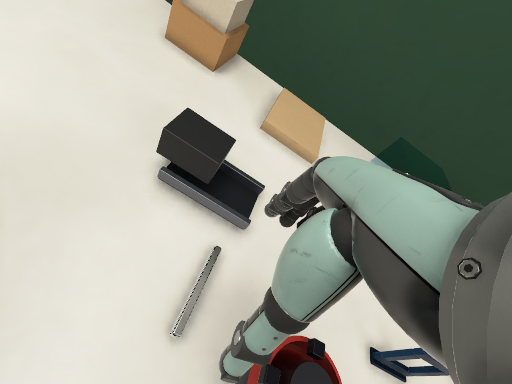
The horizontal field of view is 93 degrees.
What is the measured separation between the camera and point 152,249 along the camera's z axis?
0.361 meters

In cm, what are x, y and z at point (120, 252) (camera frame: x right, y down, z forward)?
(-18.7, 8.4, 33.8)

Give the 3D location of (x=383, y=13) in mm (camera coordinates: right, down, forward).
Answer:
(506, -708, 971)

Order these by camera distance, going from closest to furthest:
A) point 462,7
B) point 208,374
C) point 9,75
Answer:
point 208,374 < point 9,75 < point 462,7

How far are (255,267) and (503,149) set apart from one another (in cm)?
143.2

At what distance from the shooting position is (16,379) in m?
0.234

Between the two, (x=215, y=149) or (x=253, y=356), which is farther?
(x=215, y=149)

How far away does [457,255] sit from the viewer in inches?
1.98

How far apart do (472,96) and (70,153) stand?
4.765ft

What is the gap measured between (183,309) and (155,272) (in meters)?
0.065

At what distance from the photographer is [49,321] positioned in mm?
267

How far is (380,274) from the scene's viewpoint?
65mm

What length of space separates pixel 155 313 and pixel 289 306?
0.288 metres

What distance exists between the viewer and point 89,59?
19.98 inches

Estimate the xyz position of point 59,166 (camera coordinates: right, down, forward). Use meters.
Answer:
(-0.290, -0.038, 0.361)

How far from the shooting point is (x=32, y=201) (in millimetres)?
321

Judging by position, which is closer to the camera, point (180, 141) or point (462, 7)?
point (180, 141)

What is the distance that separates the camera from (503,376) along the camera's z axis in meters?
0.034

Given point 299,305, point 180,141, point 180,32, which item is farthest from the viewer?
point 180,32

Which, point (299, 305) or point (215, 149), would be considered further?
point (215, 149)

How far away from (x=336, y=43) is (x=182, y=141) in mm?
1028

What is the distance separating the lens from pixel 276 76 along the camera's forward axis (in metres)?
1.245

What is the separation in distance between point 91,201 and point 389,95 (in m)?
1.270
